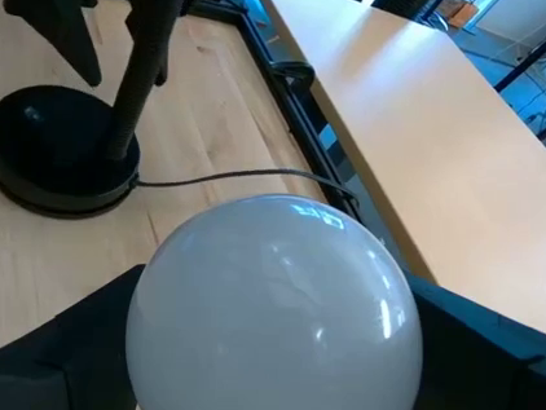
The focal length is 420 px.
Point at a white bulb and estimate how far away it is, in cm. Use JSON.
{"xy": [273, 338], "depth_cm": 6.9}
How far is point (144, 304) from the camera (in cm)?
7.8
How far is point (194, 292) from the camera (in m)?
0.073
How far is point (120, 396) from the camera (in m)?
0.080
